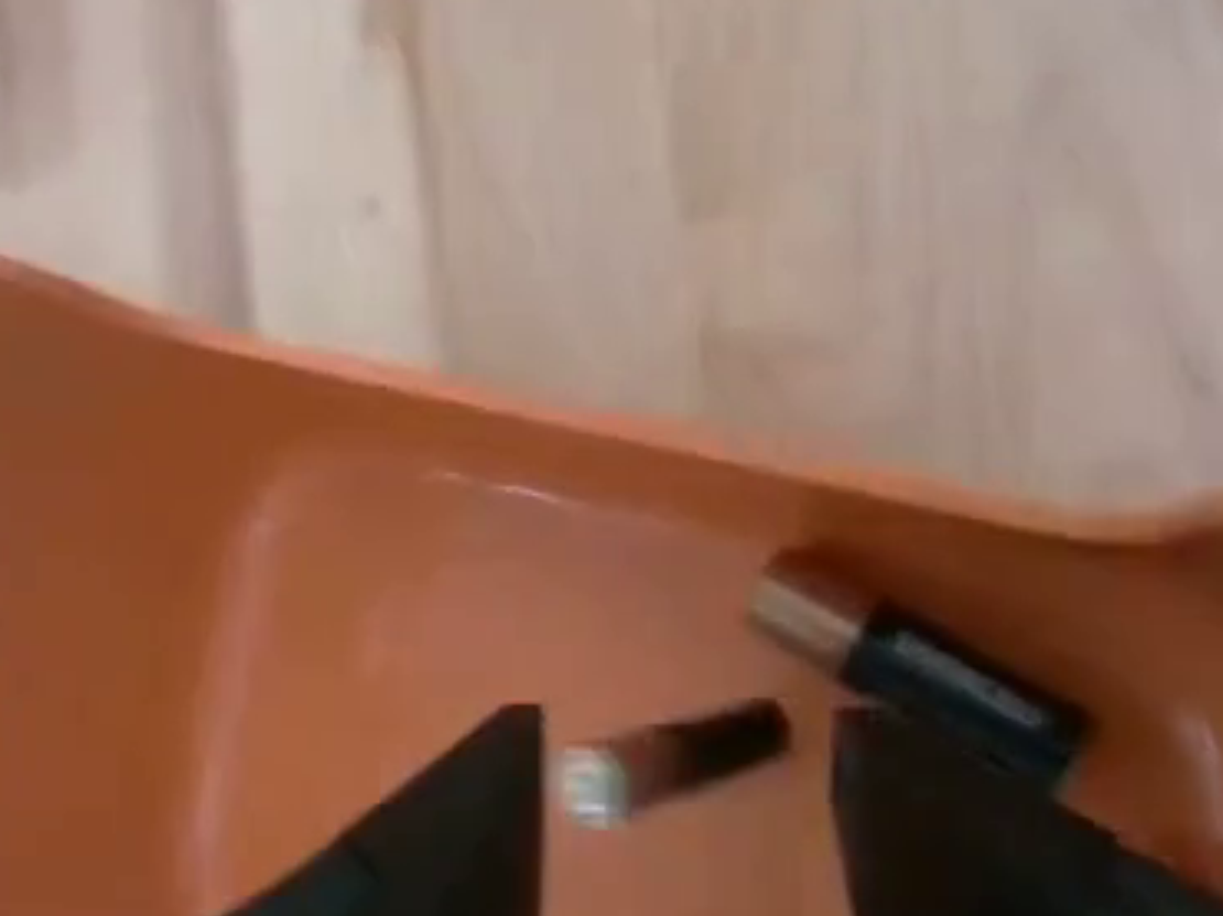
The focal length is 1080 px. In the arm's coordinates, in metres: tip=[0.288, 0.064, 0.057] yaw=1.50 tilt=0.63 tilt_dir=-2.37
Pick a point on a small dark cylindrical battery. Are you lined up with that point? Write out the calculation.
Small dark cylindrical battery: at (890, 653)
Spot straight below the gripper: (859, 695)
Error right in the image ≈ 0.007 m
Error up in the image ≈ 0.008 m
Image right, in the arm's axes = (cos(yaw), sin(yaw)) = (cos(1.50), sin(1.50)) = (0.071, 0.997)
Image up, in the arm's axes = (-sin(yaw), cos(yaw)) = (-0.997, 0.071)
Move = error right × image right + error up × image up = 0.007 × (0.071, 0.997) + 0.008 × (-0.997, 0.071) = (-0.007, 0.008) m
Target = tip + move = (0.288, 0.064) + (-0.007, 0.008) = (0.281, 0.072) m
Length of the move = √((-0.007)² + 0.008²) = 0.011 m
Lined up (within 0.02 m)? 0.011 < 0.02, so yes
